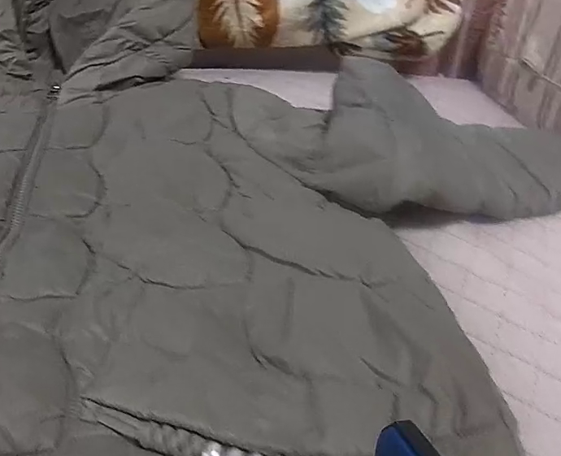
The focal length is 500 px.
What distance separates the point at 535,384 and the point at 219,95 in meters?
0.39

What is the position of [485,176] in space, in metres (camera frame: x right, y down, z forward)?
(0.192, -0.050, 0.436)

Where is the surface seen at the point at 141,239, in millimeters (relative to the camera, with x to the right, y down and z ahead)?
(-87, 7, 303)

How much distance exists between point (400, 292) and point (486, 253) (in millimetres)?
162

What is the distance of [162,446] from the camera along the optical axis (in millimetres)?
191

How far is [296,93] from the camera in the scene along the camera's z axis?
0.62m

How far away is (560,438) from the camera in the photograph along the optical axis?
0.846 feet

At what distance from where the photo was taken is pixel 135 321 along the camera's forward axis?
0.25 metres

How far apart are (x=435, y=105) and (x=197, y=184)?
0.42 m

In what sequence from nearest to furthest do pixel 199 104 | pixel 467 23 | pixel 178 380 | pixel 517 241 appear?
pixel 178 380
pixel 517 241
pixel 199 104
pixel 467 23

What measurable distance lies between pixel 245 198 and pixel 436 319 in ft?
0.56

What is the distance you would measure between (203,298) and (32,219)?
144 millimetres

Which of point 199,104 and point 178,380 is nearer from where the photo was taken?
point 178,380

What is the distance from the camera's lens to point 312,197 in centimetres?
38.0

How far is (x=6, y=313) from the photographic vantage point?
0.783 feet

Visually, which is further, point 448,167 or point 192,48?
point 192,48

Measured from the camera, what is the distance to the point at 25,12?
496 millimetres

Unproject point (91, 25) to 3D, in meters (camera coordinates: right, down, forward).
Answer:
(-0.212, -0.247, 0.529)

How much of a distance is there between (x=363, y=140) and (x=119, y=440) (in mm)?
281

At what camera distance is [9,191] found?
0.34 metres

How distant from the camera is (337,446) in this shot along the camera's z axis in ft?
0.67

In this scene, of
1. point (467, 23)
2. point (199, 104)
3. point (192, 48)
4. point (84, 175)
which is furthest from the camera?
point (467, 23)

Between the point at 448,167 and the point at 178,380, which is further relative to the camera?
the point at 448,167
